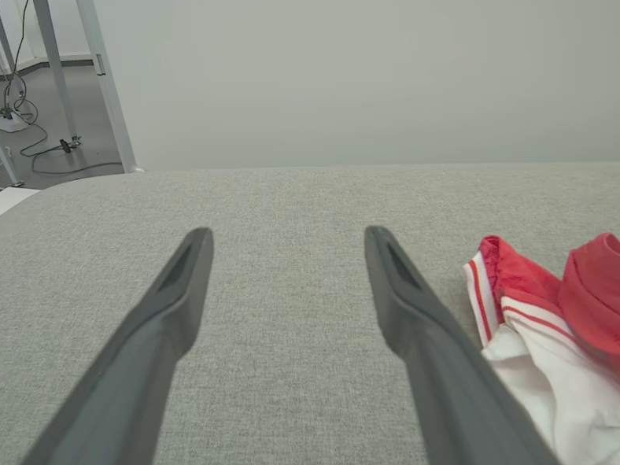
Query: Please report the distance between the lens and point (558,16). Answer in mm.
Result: ~554 millimeters
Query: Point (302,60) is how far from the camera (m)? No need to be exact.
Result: ~0.60 meters
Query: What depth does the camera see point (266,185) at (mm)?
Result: ~414 millimeters
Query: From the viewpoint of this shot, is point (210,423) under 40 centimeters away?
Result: yes
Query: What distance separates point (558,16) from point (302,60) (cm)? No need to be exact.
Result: ~37 centimeters
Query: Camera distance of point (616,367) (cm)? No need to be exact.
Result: ~20 centimeters
